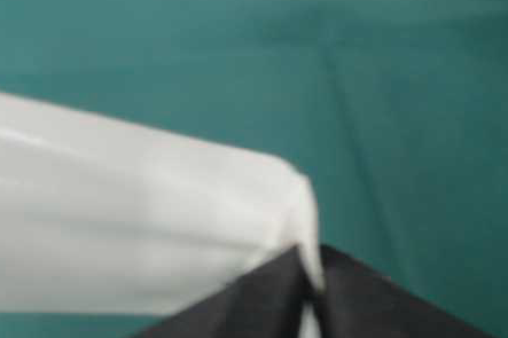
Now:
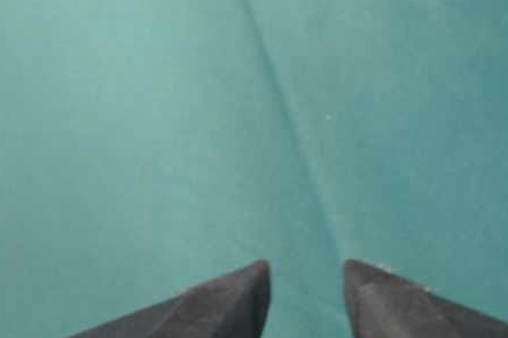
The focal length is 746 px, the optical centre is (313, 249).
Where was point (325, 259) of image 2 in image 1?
out of view
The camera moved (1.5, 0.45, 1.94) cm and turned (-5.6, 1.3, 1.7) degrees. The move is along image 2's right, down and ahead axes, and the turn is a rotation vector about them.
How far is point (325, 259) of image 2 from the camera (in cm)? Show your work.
Match in image 1: out of view, so can't triangulate
Estimated depth: about 26.3 cm
